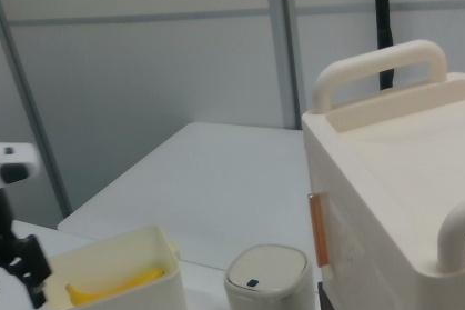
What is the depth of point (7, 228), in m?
0.826
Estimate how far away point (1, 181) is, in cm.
78.6
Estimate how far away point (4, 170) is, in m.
0.781
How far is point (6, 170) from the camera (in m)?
0.782
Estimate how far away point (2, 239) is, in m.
0.823
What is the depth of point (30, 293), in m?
0.856
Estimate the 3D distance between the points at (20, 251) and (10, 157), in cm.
11.3
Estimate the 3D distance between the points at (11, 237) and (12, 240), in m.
0.008
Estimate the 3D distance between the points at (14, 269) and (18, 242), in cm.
4.1
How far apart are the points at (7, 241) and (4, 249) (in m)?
0.010
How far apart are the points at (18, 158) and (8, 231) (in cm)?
9.7
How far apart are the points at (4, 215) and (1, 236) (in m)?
0.026
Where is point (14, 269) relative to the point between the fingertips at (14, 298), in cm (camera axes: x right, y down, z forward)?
1.5, -4.1, -6.3
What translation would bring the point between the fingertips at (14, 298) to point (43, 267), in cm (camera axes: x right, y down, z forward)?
5.1, -4.3, -6.4
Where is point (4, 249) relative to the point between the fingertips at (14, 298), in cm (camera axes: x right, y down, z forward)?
0.5, -6.5, -7.4
